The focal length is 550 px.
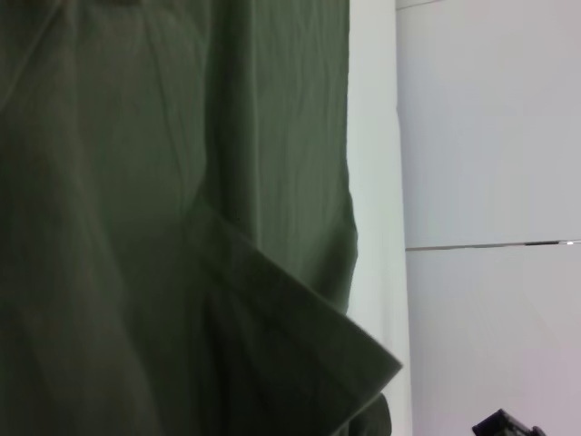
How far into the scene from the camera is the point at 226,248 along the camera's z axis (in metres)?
0.225

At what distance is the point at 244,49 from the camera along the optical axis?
252 millimetres

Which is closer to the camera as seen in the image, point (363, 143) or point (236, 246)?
point (236, 246)

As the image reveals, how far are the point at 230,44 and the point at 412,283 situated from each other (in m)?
0.619

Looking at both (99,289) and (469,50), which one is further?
(469,50)

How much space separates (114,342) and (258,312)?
7.4 cm

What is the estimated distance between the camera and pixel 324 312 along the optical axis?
21.2cm

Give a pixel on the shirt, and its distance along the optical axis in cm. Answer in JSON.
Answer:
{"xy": [136, 227], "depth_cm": 18.1}

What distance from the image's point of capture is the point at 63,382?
134 millimetres

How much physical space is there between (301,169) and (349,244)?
7.9 cm

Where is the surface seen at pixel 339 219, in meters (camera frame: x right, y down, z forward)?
(0.043, -0.002, 0.432)

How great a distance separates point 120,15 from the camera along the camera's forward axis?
183 millimetres

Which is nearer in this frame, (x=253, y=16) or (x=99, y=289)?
(x=99, y=289)

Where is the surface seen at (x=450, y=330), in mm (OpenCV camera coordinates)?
(232, 151, 777)

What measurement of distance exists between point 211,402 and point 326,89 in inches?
11.47

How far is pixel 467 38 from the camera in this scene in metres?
0.835

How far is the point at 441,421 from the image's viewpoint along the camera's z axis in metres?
0.762

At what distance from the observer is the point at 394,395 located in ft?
2.083
